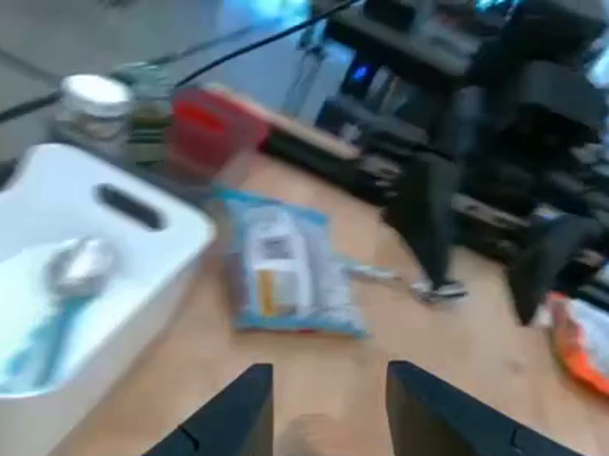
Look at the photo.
- Is the lid at x=97, y=95 closer to the image's right edge than to its left edge?
= no
- Is a leftward sweep from the image centre the one that risks meeting the lid at x=97, y=95?
= yes
